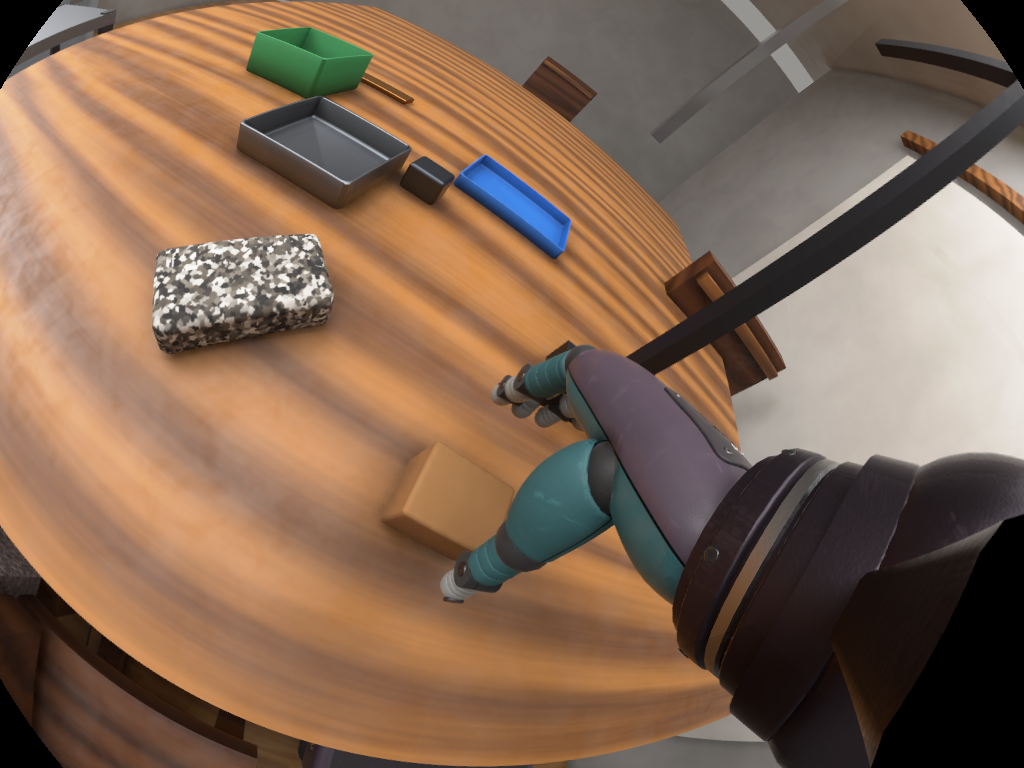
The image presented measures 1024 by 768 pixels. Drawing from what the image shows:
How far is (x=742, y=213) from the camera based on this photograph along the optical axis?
1606 mm

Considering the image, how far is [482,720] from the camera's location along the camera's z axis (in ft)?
0.553

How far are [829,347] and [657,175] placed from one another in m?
3.530

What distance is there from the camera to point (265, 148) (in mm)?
235

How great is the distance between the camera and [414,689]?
0.160 metres

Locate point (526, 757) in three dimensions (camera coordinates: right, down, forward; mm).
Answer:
(11, 285, 164)

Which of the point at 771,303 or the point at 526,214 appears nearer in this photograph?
the point at 771,303

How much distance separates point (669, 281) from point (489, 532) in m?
0.754

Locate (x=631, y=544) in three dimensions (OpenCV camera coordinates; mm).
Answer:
(29, 39, 77)

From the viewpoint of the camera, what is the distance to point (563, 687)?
0.213 metres

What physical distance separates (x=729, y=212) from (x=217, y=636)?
8.190 ft

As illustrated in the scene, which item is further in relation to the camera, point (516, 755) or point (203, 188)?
point (203, 188)

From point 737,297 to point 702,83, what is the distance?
4228 millimetres

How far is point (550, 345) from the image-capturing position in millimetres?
388

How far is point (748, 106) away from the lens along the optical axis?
95.04 inches

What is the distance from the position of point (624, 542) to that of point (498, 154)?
670mm

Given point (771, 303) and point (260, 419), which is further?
point (771, 303)

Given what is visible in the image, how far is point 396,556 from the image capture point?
0.657ft

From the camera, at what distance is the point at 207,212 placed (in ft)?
0.657

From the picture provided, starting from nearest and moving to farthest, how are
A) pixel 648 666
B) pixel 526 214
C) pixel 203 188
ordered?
pixel 203 188, pixel 648 666, pixel 526 214

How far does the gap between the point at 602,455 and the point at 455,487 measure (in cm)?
12.0

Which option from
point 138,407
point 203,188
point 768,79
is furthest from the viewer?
point 768,79

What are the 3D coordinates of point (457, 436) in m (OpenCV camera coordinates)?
(-0.042, 0.040, 0.268)
